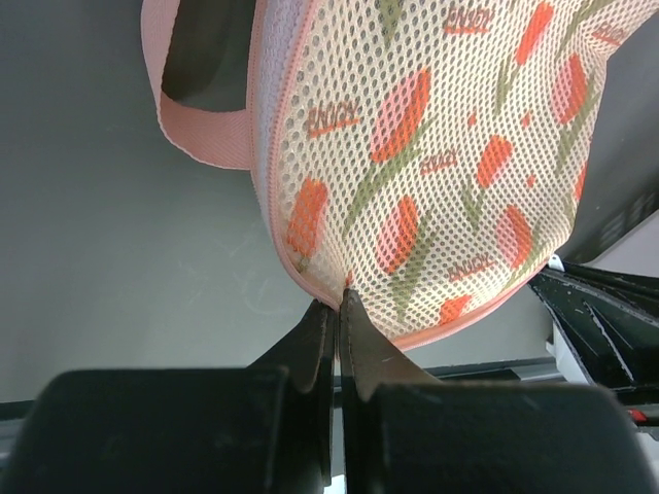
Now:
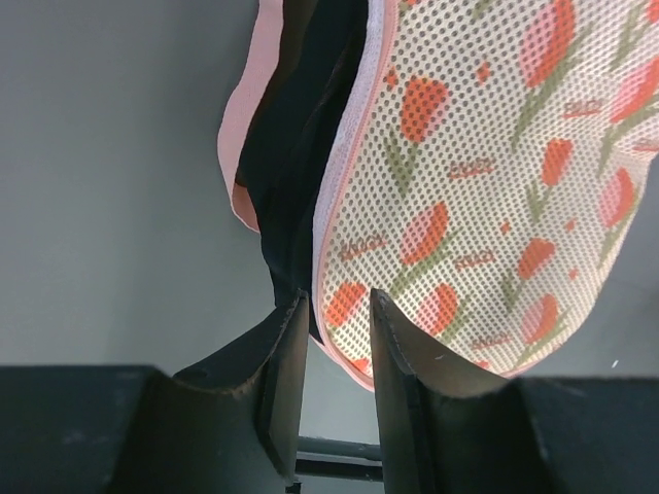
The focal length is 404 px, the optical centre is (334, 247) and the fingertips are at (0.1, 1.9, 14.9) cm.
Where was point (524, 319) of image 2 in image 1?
[497, 237]
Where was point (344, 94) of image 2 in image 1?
out of view
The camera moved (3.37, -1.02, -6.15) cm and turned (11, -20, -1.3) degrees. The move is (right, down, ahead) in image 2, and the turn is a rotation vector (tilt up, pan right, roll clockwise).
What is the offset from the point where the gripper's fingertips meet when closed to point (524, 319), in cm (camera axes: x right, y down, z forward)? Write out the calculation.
Same point in image 1: (497, 237)
Lens distortion: small
Without the rotation = (497, 237) rotated by (-11, 20, 1.3) degrees = (702, 330)
Shift in x = 702 - 524 = 178 px
Pixels from centre = 702 - 334 = 368 px
Depth = (focal length × move right - pixels from centre × move ahead) / shift = (404 × 3.37 - 368 × (-6.15)) / 178 = (1361.48 - (-2263.2)) / 178 = 3624.68 / 178 = 20.4 cm
Right of the camera = (x - centre x) × depth / focal length = (524 - 334) × 20.4 / 404 = 9.6 cm
Down from the camera = (y - centre y) × depth / focal length = (319 - 247) × 20.4 / 404 = 3.6 cm
Offset = (right, down, depth) - fingertips = (9.6, 3.6, 20.4) - (0.1, 1.9, 14.9) = (9.5, 1.7, 5.5) cm
Between the fingers? no
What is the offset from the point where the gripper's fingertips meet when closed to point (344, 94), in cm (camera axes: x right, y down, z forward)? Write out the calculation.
Same point in image 1: out of view, so can't triangulate
Estimated depth ≈ 14.1 cm
Right of the camera = (x - centre x) × depth / focal length = (344 - 334) × 14.1 / 404 = 0.3 cm
Down from the camera = (y - centre y) × depth / focal length = (94 - 247) × 14.1 / 404 = -5.3 cm
Offset = (right, down, depth) - fingertips = (0.3, -5.3, 14.1) - (0.1, 1.9, 14.9) = (0.2, -7.2, -0.8) cm
Between the fingers? no
